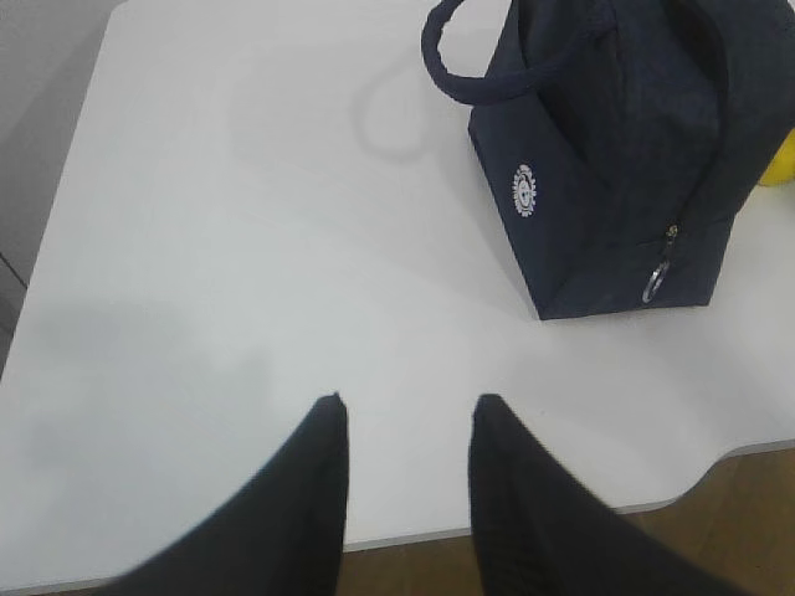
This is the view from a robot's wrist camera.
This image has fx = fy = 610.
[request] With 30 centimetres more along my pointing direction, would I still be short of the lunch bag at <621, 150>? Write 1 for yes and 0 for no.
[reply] 0
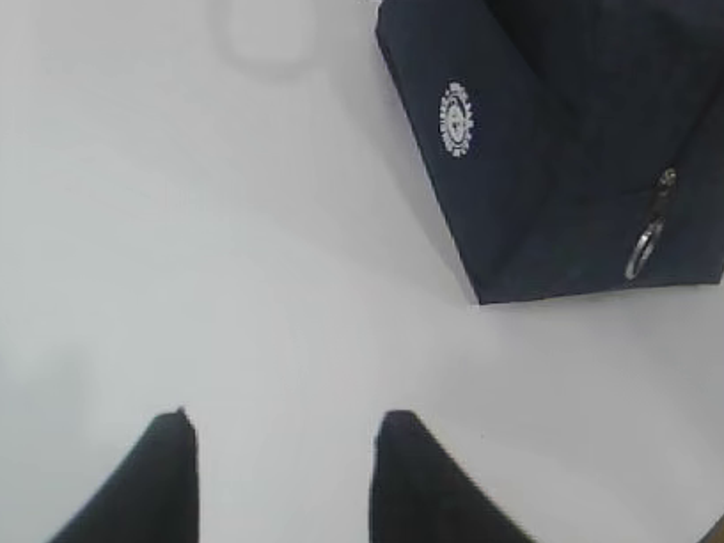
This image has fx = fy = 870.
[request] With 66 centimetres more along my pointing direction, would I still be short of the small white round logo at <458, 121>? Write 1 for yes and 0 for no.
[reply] 0
